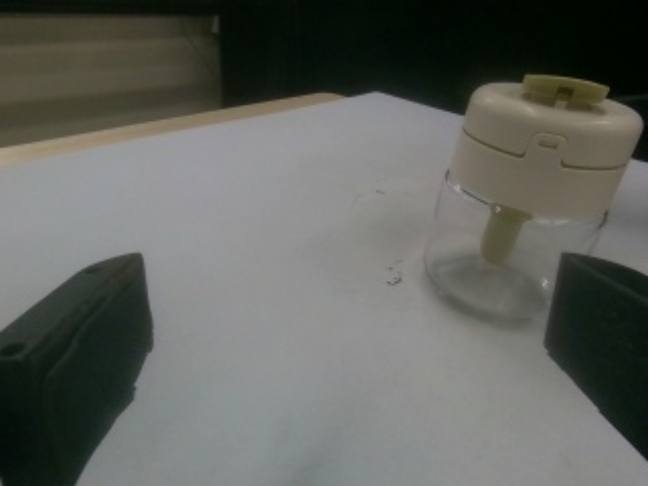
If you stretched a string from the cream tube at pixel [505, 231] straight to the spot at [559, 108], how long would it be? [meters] approximately 0.063 m
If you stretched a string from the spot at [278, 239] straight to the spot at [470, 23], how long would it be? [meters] approximately 0.694 m
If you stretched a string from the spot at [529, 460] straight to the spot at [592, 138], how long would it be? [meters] approximately 0.141 m
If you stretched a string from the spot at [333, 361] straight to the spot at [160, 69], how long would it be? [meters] approximately 1.641 m
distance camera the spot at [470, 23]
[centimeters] approximately 79.3 cm
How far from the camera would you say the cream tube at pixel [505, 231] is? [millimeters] approximately 226 mm
